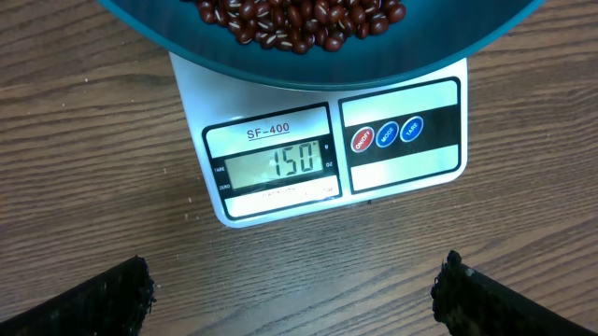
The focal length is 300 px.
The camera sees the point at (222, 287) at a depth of 202 millimeters.
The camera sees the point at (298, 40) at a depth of 130 millimeters.
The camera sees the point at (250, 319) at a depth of 208 millimeters.
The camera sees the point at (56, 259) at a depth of 188 millimeters.
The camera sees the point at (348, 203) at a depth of 183 millimeters.
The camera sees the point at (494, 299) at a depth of 72 millimeters.
